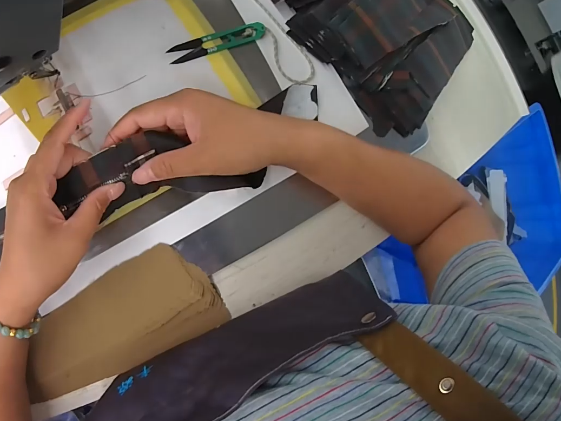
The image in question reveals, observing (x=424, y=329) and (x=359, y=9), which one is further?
(x=359, y=9)

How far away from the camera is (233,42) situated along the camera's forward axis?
1.033 feet

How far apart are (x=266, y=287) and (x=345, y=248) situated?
9.8 centimetres

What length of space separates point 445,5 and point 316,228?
0.417m

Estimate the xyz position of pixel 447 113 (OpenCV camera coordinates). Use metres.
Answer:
(0.246, -0.134, 0.419)

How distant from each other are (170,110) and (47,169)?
3.90 inches

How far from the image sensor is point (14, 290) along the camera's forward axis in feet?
0.568

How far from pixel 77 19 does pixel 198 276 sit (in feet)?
0.993

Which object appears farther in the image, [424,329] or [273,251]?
[273,251]

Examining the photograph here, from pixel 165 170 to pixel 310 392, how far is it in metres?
0.187

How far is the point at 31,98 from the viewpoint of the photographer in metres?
0.225

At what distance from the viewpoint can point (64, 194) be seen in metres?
0.216

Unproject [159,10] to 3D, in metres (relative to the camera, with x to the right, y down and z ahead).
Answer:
(-0.116, -0.218, 0.295)

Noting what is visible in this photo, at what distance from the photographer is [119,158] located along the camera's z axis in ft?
0.755

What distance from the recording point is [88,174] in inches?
8.70

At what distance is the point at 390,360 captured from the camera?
0.671 feet

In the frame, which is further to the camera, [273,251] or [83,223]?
[273,251]

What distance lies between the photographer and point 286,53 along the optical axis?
0.334 metres

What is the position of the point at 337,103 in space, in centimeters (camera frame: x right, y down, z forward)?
(6.7, -11.5, 35.0)

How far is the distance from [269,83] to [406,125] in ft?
0.559

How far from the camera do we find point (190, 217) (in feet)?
0.991
